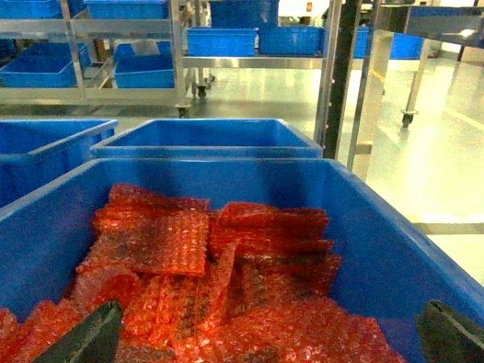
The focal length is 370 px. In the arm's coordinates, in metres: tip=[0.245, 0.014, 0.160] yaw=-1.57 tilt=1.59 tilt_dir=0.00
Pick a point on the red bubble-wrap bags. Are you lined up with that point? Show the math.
Red bubble-wrap bags: at (172, 248)
Where the gripper would land, going straight down: below the image
Offset right in the image ≈ -0.077 m
Offset up in the image ≈ 0.261 m
Image right, in the arm's axes = (cos(yaw), sin(yaw)) = (cos(-1.57), sin(-1.57)) = (0.001, -1.000)
Image up, in the arm's axes = (-sin(yaw), cos(yaw)) = (1.000, 0.001)
Move = offset right × image right + offset up × image up = -0.077 × (0.001, -1.000) + 0.261 × (1.000, 0.001) = (0.261, 0.077) m
Target = tip + move = (0.245, 0.014) + (0.261, 0.077) = (0.506, 0.091) m
Distance to move = √(0.261² + 0.077²) = 0.272 m
Lined up (within 0.02 m)? 0.272 ≥ 0.02, so no
